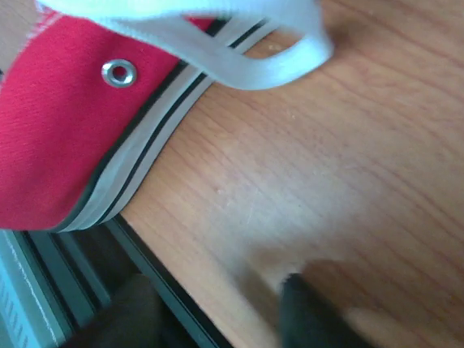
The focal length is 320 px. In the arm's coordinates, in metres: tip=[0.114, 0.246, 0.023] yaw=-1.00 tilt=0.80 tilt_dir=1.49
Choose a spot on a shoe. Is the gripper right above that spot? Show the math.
Shoe: pixel (110, 69)
Where the gripper would land: (249, 277)
Error right in the image ≈ -0.013 m
Error up in the image ≈ 0.062 m
Image right, in the arm's axes = (cos(yaw), sin(yaw)) = (cos(-1.00), sin(-1.00)) = (0.540, -0.841)
Image up, in the arm's axes = (-sin(yaw), cos(yaw)) = (0.841, 0.540)
Move = error right · image right + error up · image up = -0.013 · (0.540, -0.841) + 0.062 · (0.841, 0.540) = (0.045, 0.044) m
New position = tip + move = (0.114, 0.246) + (0.045, 0.044) = (0.159, 0.290) m
Length of the move = √(0.045² + 0.044²) = 0.063 m
Lined up (within 0.02 m)? 0.063 ≥ 0.02, so no
